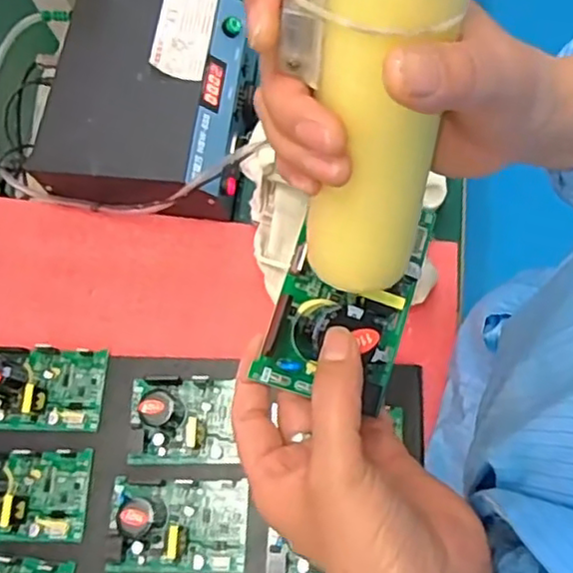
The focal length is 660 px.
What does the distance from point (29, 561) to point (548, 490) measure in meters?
0.449

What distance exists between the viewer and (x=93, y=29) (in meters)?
0.601

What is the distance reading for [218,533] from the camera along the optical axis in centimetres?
54.2

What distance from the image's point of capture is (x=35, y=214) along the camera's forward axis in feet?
2.002

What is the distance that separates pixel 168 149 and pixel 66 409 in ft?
0.778

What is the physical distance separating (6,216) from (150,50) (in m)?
0.199

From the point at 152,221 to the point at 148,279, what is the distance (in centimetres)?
5.4

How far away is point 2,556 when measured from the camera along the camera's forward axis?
0.546m

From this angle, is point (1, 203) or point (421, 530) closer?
point (421, 530)

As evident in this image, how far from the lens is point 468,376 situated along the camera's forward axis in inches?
17.66

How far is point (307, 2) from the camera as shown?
200 mm

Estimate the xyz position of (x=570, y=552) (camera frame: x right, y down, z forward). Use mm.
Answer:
(88, 82, 207)

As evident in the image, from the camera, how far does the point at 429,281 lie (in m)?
0.588

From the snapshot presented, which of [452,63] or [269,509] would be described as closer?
[452,63]

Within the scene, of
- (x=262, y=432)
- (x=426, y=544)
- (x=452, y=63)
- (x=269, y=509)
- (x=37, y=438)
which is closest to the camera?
(x=452, y=63)

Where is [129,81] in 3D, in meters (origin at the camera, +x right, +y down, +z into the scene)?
(-0.139, -0.181, 0.576)

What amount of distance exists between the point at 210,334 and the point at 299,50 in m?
0.411

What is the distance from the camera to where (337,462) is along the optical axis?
25.7 centimetres

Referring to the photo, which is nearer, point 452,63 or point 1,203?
point 452,63

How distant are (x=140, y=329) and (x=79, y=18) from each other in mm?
297

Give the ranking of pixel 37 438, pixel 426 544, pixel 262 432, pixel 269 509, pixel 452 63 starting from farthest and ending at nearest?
1. pixel 37 438
2. pixel 262 432
3. pixel 269 509
4. pixel 426 544
5. pixel 452 63

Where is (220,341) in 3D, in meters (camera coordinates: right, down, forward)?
(-0.059, 0.049, 0.596)

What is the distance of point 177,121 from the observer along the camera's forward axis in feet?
1.859
